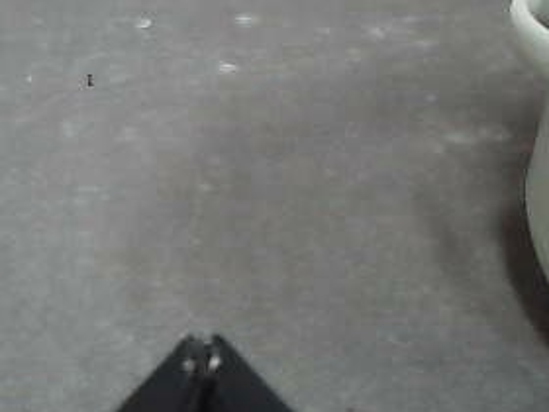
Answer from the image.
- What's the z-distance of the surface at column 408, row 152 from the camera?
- 42.2 cm
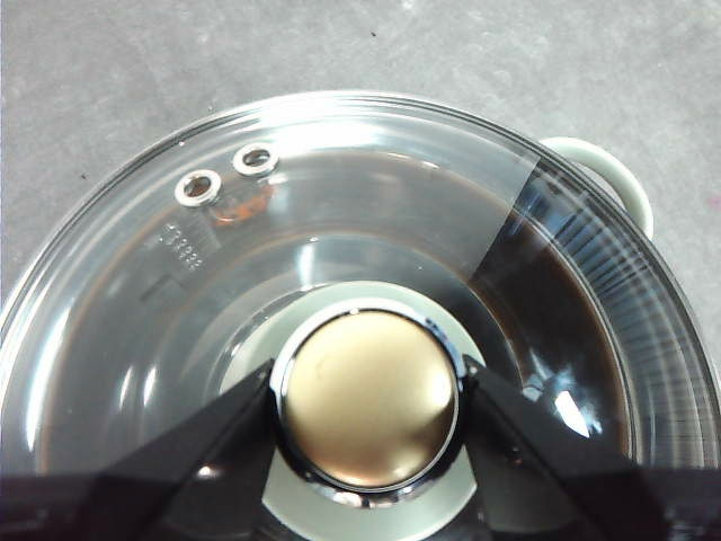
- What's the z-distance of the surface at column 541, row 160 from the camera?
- 17.5 cm
